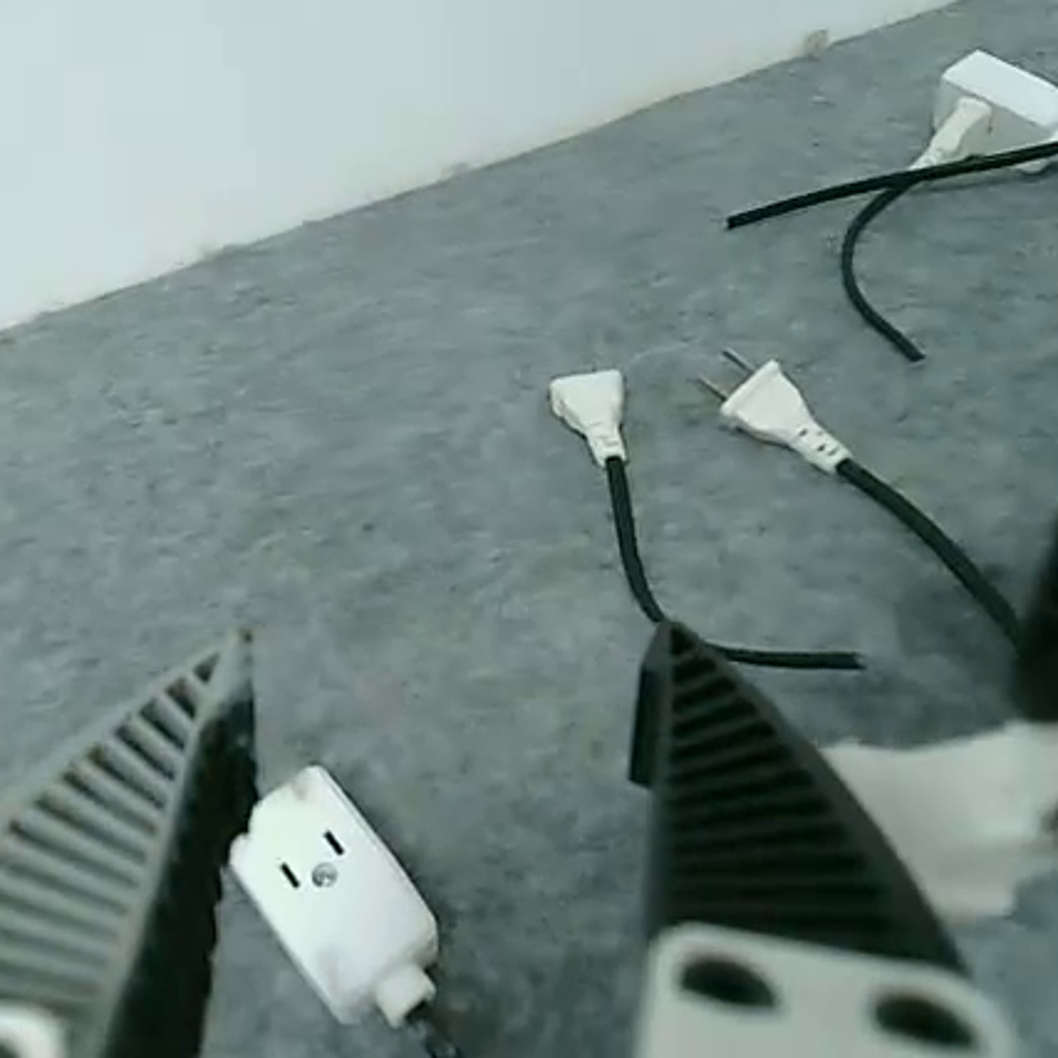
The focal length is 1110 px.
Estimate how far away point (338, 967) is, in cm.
23.2
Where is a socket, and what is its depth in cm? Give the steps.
Pixel: (335, 890)
Opposite edges: (283, 946), (399, 865)
Size in pixels = √((399 − 283)² + (946 − 865)²) = 141 px
Physical size ≈ 3.0 cm
Distance = focal length × physical size ÷ size in pixels = 1110 × 3.0 ÷ 141 = 23.6 cm
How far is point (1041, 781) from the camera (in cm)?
9.5
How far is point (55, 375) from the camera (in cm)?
44.2
